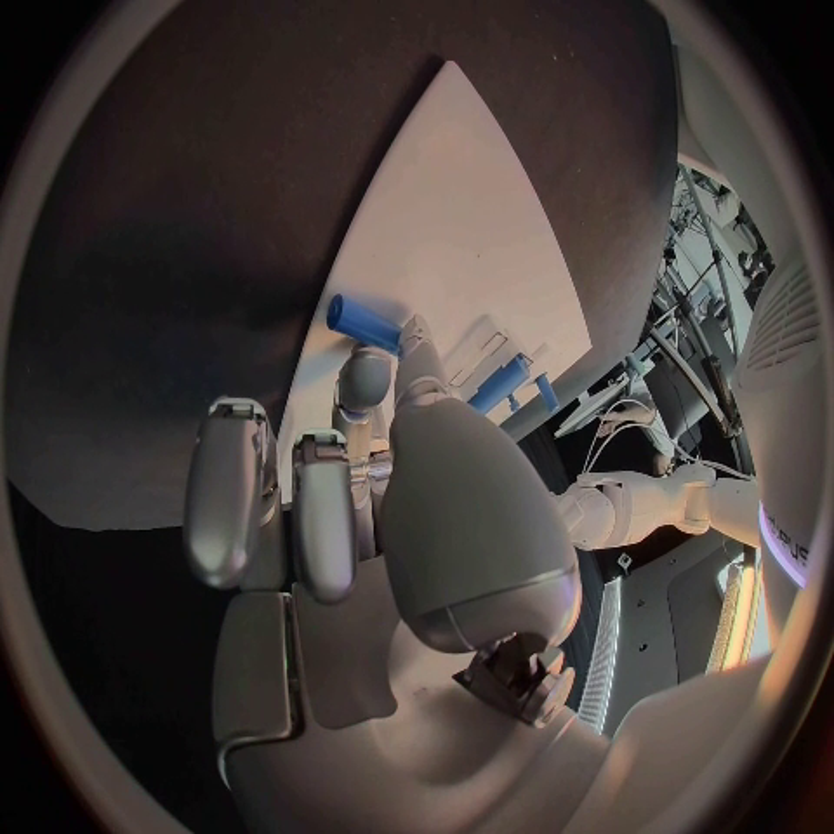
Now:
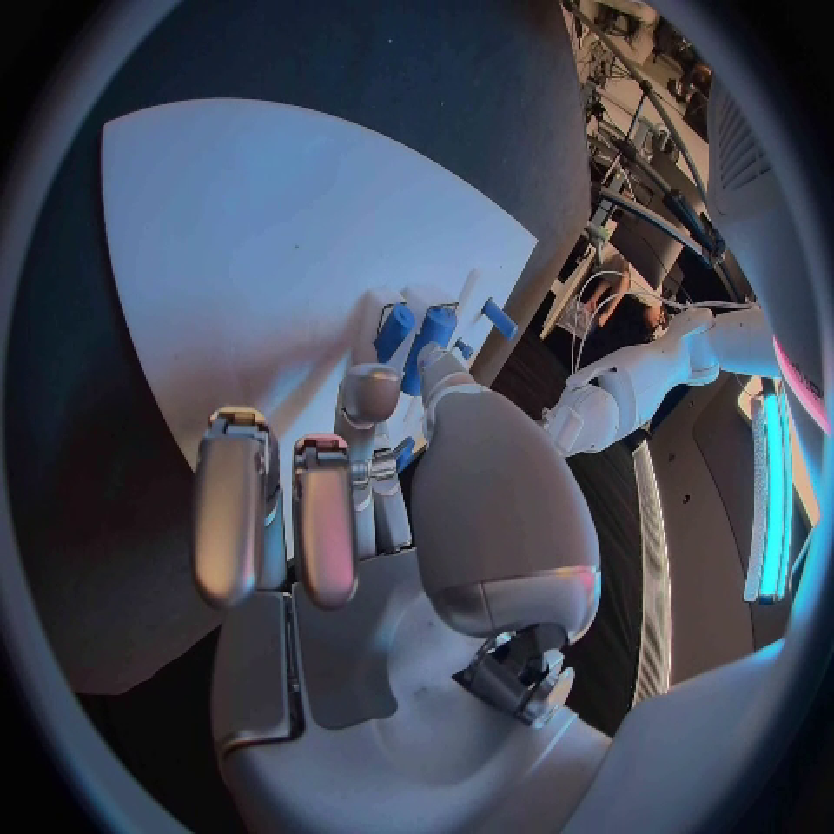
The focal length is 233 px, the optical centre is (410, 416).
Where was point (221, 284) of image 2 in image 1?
[432, 239]
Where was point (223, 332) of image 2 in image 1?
[409, 270]
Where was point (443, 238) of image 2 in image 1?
[541, 310]
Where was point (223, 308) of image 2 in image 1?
[421, 255]
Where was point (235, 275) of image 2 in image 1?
[441, 241]
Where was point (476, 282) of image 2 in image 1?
[544, 354]
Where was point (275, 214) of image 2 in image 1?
[481, 226]
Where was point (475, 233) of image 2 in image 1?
[558, 318]
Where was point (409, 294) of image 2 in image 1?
[508, 335]
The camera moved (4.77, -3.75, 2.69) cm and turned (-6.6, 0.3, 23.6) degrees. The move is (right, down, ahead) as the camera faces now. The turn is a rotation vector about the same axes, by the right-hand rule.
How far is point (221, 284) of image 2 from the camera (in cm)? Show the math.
In image 1: (432, 239)
Lens distortion: too large to triangulate
Depth ≈ 6.2 cm
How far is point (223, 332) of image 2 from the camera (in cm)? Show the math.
In image 1: (409, 270)
Lens distortion: too large to triangulate
Depth ≈ 7.3 cm
